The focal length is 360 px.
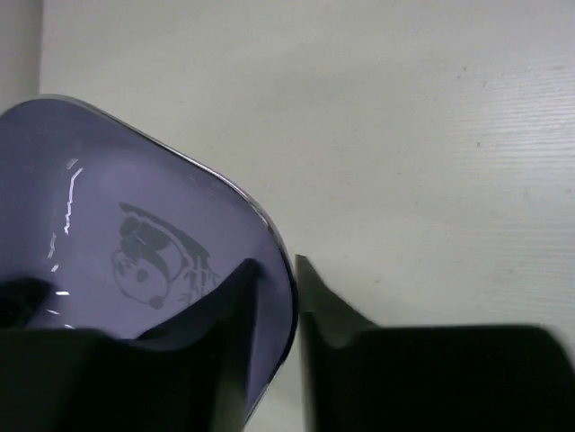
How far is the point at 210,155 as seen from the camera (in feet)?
1.32

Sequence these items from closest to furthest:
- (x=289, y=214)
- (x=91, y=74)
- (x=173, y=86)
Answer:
(x=289, y=214) < (x=173, y=86) < (x=91, y=74)

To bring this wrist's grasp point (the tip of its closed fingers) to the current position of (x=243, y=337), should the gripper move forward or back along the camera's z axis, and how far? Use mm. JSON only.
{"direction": "back", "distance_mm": 50}

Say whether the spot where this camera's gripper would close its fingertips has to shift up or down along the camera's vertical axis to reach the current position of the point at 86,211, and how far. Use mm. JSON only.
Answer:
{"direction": "up", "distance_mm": 23}

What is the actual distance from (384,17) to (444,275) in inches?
8.59

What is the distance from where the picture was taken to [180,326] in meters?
0.08

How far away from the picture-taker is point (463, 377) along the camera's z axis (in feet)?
0.10

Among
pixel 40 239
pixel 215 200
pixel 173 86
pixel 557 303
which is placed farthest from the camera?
pixel 173 86

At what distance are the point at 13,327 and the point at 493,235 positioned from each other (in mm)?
292

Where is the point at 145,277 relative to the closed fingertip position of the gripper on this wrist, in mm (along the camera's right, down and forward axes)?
(-63, 9, 20)

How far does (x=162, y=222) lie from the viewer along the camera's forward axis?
158 mm

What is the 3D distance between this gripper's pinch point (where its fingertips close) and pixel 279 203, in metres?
0.20

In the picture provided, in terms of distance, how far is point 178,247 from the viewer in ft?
0.52

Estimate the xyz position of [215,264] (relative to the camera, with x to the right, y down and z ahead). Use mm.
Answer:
(-32, 20, 154)

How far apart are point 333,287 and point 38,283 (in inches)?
8.60

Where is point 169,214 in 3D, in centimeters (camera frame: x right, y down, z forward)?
(-5.3, -0.2, 15.5)

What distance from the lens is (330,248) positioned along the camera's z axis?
31.9cm

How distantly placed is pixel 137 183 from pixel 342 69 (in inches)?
9.07

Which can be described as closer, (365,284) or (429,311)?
(429,311)

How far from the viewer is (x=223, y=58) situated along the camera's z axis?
396mm

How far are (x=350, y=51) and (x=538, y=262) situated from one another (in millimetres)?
224

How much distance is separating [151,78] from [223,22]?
0.436 feet

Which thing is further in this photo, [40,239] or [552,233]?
[552,233]

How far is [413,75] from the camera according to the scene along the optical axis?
0.28m

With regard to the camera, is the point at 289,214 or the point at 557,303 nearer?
the point at 557,303

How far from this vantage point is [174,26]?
1.453 ft

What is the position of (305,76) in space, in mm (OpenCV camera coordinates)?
(15, -135, 338)
